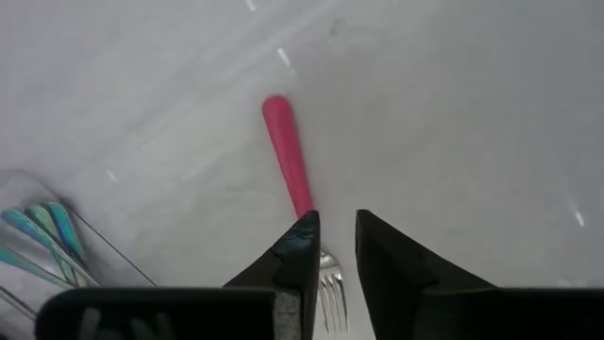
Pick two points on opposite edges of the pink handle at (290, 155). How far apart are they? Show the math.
Physical size ≈ 1.7 cm
Endpoints: (278, 159), (300, 152)
Size in the image = √((300 − 278)² + (159 − 152)²) = 23 px
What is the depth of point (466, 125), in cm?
21.0
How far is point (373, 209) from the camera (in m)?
0.234
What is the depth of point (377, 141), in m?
0.216
